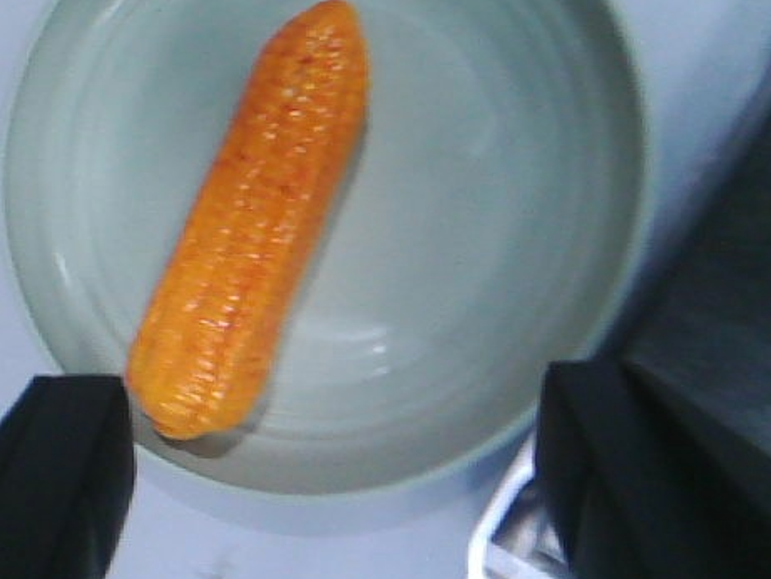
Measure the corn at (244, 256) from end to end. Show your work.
Real span ~ 13.3 cm
Opposite edges: (168, 437), (350, 5)
Span in pixels = sqrt((350 - 168)**2 + (437 - 5)**2) = 469 px
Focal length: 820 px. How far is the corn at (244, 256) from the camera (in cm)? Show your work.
Depth = focal length * real span / span in pixels = 820 * 13.3 / 469 = 23.3 cm
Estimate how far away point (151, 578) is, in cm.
27.8
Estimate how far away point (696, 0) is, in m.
0.25
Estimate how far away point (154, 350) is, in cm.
23.0
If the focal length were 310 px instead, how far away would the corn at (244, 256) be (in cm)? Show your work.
Depth = focal length * real span / span in pixels = 310 * 13.3 / 469 = 8.8 cm
